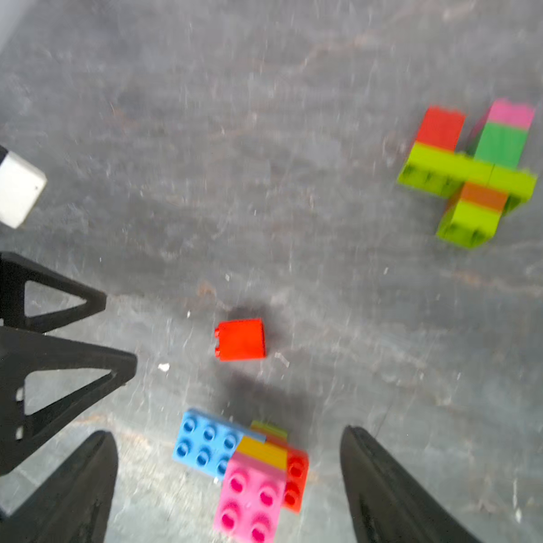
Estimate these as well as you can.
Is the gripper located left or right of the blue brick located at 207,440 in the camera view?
right
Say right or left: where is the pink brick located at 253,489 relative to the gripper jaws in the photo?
right
